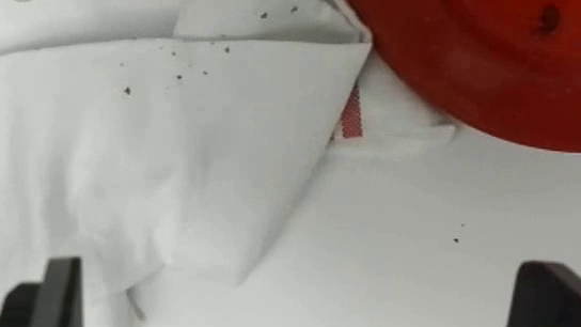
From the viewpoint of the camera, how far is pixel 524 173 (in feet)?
1.51

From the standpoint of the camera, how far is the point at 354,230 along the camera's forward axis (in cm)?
46.7

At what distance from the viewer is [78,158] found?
0.44 metres

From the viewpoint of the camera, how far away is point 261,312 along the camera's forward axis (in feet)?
1.59

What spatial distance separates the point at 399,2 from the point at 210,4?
0.09 meters

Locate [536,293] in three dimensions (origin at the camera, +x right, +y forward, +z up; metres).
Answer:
(0.046, 0.161, -0.025)

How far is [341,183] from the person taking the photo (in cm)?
45.5

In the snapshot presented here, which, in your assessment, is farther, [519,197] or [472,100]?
[519,197]

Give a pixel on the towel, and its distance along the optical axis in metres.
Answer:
(123, 154), 0.437 metres

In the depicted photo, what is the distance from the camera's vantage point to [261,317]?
19.14 inches

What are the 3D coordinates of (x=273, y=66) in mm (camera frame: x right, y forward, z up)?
(-9, 404, 49)

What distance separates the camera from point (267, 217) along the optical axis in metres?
0.44

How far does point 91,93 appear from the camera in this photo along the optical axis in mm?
423

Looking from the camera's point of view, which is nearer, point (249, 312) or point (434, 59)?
point (434, 59)

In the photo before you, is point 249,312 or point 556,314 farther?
point 249,312

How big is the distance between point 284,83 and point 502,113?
0.356 ft

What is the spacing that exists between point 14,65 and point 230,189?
138 millimetres

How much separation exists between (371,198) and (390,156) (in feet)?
0.09
